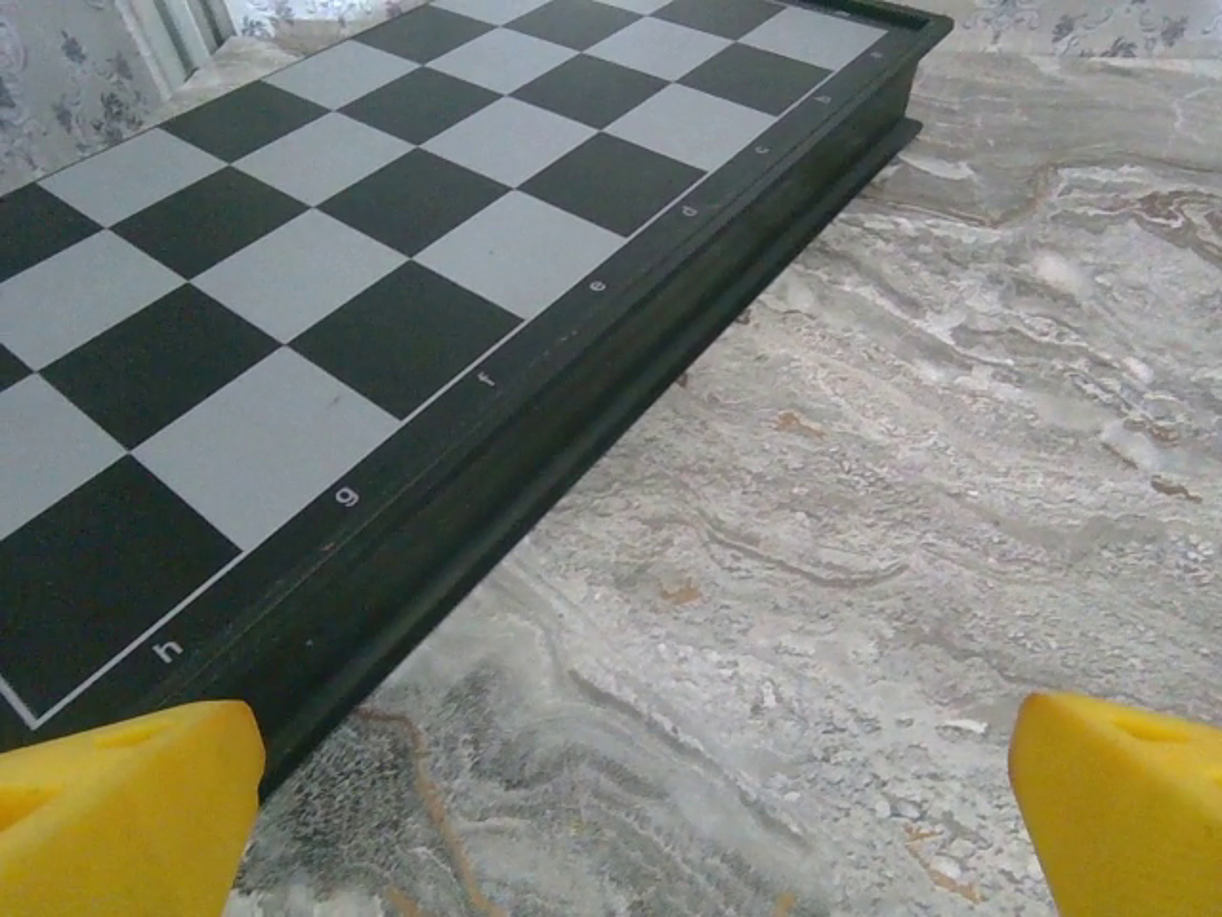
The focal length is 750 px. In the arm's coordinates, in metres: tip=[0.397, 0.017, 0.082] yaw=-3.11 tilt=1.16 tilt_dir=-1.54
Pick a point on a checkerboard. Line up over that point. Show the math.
Checkerboard: pixel (243, 295)
Where the gripper would land: (630, 868)
Gap right in the picture ≈ -0.097 m
Gap up in the picture ≈ 0.118 m
Picture right, in the arm's axes = (cos(yaw), sin(yaw)) = (cos(-3.11), sin(-3.11)) = (-1.000, -0.032)
Picture up, in the arm's axes = (-sin(yaw), cos(yaw)) = (0.032, -1.000)
Move = gap right × picture right + gap up × picture up = -0.097 × (-1.000, -0.032) + 0.118 × (0.032, -1.000) = (0.101, -0.115) m
Goal = tip + move = (0.397, 0.017) + (0.101, -0.115) = (0.498, -0.098) m
Distance to move = √(0.101² + (-0.115)²) = 0.153 m
Lined up to begin with (within 0.02 m)? 0.153 ≥ 0.02, so no
